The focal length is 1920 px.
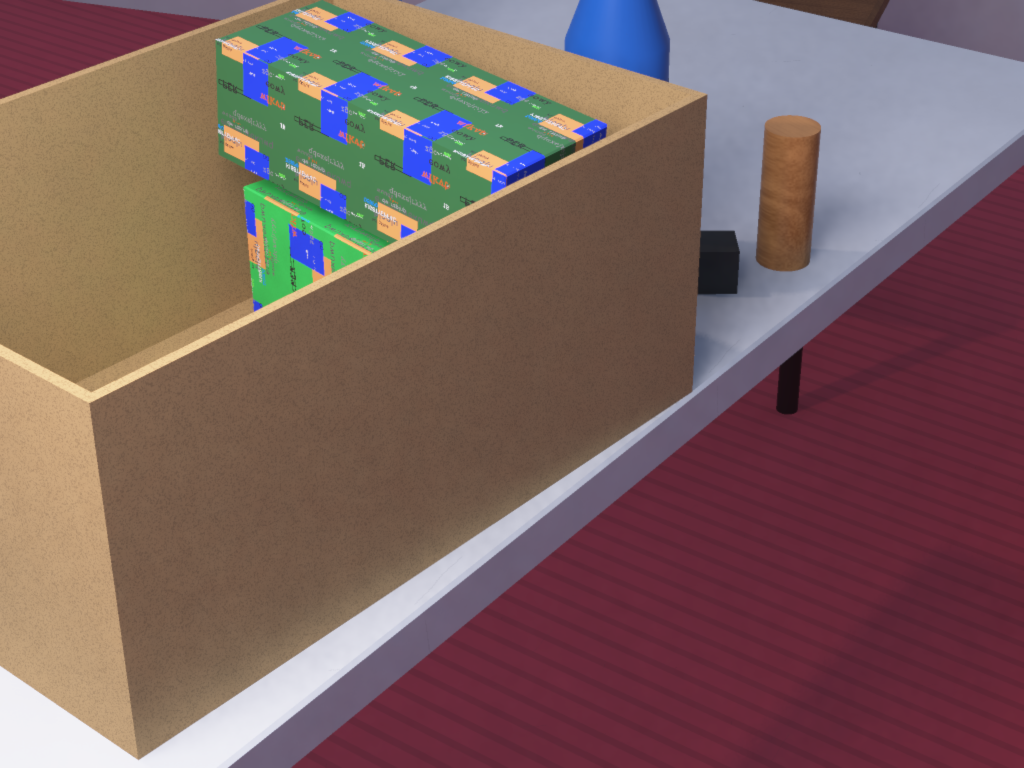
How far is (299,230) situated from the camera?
39.50 inches

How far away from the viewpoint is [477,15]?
1.524 m

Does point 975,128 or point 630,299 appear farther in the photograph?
point 975,128

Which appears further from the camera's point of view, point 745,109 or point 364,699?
point 745,109

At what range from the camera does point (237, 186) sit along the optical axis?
42.29 inches

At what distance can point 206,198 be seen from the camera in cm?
105.9

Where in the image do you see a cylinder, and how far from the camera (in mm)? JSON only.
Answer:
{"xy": [787, 192], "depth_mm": 1118}

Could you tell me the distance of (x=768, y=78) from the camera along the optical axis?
1.407 metres

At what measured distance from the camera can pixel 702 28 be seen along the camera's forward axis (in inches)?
58.91

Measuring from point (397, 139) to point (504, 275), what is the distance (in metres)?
0.106

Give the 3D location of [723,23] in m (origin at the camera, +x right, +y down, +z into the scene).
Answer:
(0.166, -0.283, 1.506)

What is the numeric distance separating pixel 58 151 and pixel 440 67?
197 mm

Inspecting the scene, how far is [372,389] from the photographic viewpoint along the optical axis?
81.5 cm

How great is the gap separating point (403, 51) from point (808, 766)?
1.137 metres

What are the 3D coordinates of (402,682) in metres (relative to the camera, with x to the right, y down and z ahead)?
(-0.116, 0.316, 2.030)

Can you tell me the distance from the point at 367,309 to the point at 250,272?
1.069 feet

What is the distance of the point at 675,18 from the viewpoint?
1516 millimetres

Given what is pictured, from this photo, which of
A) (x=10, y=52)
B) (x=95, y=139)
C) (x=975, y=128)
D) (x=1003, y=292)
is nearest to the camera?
(x=95, y=139)
